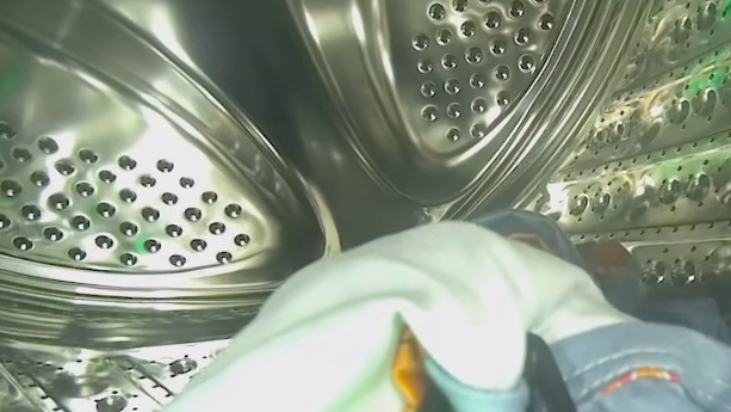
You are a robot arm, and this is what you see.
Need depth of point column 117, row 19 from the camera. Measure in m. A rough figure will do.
about 0.32 m
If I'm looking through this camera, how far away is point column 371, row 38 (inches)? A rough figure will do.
about 13 in
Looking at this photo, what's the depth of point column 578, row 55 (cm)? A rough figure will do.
about 35 cm
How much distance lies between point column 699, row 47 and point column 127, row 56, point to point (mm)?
about 292 mm
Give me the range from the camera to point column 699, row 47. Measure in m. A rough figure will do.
about 0.27 m
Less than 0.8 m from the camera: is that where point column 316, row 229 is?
yes
